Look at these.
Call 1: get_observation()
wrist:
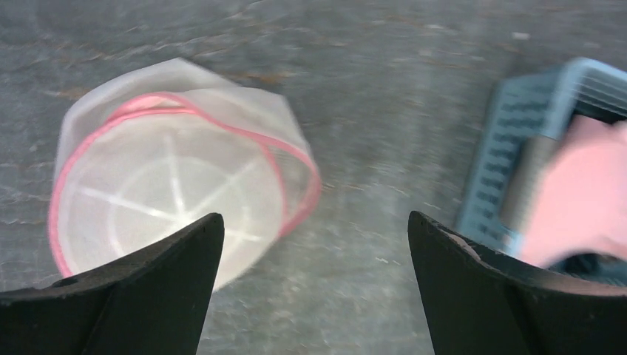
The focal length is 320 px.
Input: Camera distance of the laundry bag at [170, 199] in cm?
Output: 21.5 cm
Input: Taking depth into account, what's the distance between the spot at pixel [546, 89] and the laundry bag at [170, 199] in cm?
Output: 30.3 cm
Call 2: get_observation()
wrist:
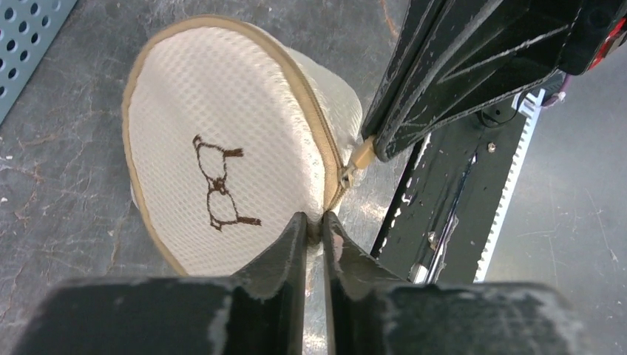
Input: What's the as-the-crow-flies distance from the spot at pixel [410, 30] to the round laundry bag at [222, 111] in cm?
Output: 9.2 cm
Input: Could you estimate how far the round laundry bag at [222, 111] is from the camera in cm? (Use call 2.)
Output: 15.5 cm
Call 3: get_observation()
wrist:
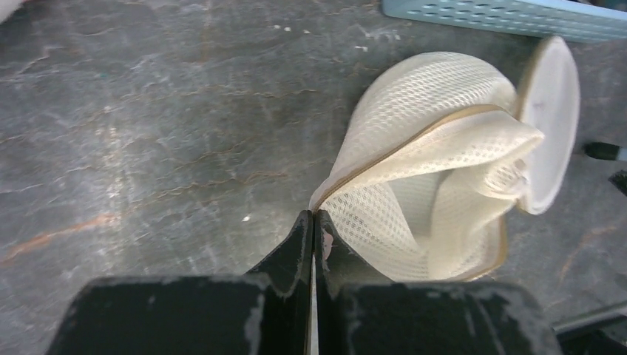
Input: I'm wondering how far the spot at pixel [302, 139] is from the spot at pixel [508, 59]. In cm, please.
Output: 22.0 cm
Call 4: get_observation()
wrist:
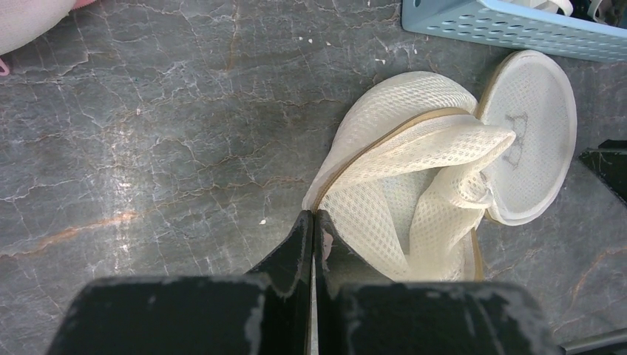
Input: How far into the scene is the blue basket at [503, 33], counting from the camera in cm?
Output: 23.6 cm
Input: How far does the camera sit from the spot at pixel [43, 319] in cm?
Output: 18.9 cm
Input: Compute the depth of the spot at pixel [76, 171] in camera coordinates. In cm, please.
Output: 18.5 cm
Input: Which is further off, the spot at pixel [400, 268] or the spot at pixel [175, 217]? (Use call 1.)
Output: The spot at pixel [400, 268]
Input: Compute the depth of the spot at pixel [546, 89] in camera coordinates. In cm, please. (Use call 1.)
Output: 25.9 cm
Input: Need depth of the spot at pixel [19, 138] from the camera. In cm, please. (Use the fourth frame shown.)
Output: 17.3 cm
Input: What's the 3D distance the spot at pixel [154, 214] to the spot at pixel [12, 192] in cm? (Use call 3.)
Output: 7.1 cm
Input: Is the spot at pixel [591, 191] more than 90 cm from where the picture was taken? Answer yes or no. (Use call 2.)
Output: No
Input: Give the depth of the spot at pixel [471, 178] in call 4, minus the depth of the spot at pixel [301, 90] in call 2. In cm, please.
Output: 7.5 cm
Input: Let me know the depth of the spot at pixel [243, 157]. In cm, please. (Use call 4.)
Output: 21.9 cm
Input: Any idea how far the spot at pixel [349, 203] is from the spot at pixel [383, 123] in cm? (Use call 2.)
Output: 18.9 cm
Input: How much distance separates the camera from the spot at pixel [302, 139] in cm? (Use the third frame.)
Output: 23.1 cm
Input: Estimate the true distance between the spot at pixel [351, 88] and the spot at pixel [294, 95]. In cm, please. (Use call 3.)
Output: 4.6 cm
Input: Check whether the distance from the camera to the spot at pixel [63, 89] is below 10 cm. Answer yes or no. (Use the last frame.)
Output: No
